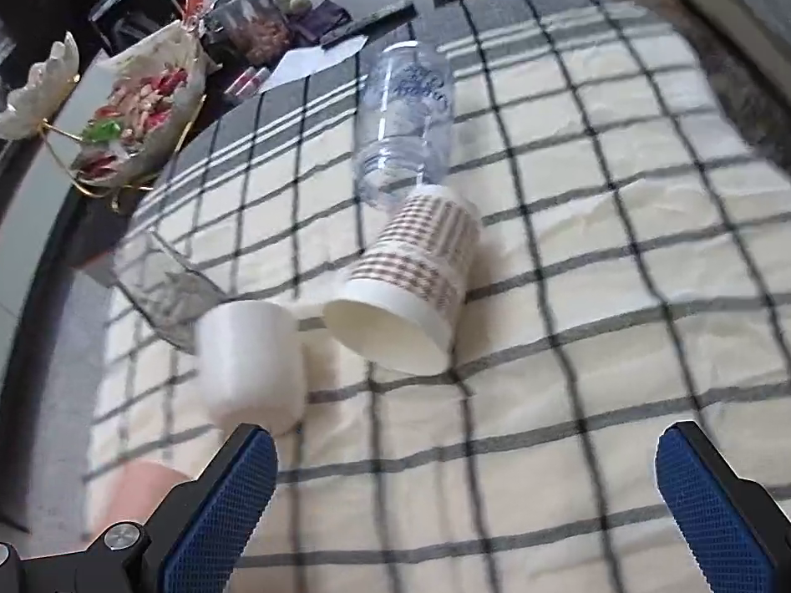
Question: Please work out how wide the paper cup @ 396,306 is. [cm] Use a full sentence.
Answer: To grasp the paper cup @ 396,306, the gripper must open about 5.9 cm.

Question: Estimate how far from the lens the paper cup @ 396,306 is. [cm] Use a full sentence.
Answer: In this image, the depth of the paper cup @ 396,306 is roughly 24.4 cm.

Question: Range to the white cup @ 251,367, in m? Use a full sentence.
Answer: From where the picture was taken, the white cup @ 251,367 is about 0.270 m away.

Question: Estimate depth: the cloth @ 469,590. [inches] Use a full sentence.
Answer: The distance from the camera to the cloth @ 469,590 is 8.8 in.

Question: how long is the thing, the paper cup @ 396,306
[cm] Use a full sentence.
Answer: Lengthwise, the paper cup @ 396,306 comes in at around 10.6 cm.

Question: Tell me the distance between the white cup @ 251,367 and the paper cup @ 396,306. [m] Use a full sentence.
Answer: The direct distance between the white cup @ 251,367 and the paper cup @ 396,306 works out to 0.098 m.

